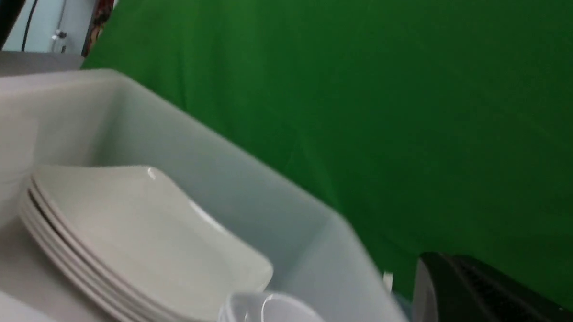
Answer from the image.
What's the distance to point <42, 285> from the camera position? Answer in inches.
14.0
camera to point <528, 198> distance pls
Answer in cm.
70.3
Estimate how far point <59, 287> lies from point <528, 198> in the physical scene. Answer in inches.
26.6
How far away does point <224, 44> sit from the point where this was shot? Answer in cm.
62.0
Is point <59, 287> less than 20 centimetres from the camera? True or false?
false
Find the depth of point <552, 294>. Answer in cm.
74.9
